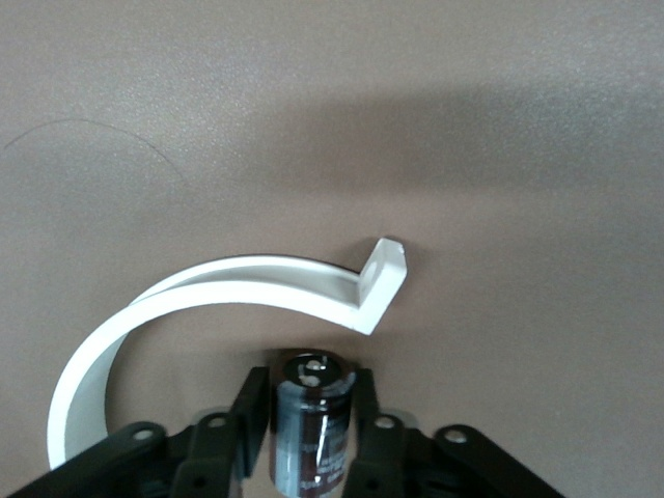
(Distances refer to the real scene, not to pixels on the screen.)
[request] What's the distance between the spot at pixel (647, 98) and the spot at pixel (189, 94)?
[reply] 15 cm
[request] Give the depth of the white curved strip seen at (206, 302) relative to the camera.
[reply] 13 cm
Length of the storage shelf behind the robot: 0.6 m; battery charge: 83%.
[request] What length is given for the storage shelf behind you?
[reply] 0.6 m
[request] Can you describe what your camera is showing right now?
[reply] A dark cylindrical capacitor sits between my two black gripper fingers, with a white curved bracket beside it on a plain greyish-brown surface.
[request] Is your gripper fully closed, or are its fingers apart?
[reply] Partly open, around a cylinder.
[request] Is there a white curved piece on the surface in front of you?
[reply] Yes, there is.
